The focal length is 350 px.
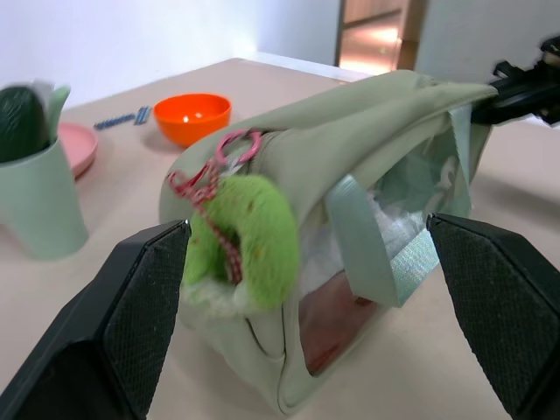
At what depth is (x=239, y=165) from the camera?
16.2cm

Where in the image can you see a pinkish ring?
(234, 147)

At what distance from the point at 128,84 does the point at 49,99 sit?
1.575 ft

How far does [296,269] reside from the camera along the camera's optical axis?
136 mm

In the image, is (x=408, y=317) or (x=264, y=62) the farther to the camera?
(x=264, y=62)

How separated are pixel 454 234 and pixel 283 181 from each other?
8.2 cm

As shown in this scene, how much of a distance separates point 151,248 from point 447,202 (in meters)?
0.234

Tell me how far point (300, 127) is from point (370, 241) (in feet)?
0.224

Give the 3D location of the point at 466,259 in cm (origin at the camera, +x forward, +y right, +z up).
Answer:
(8.3, 4.5, -1.2)

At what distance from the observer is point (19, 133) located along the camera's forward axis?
0.824 feet

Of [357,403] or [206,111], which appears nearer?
[357,403]

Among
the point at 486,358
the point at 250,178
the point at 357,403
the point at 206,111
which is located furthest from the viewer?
the point at 206,111

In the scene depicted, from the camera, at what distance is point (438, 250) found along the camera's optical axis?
0.099 meters

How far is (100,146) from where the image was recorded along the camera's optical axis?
499 millimetres

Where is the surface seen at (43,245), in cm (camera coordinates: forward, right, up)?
(29.6, -20.6, -3.0)

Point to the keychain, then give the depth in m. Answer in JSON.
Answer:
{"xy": [241, 236], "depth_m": 0.136}

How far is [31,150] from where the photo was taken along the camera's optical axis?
26.4cm

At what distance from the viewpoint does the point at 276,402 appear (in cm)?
18.5

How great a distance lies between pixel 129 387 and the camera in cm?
6.3
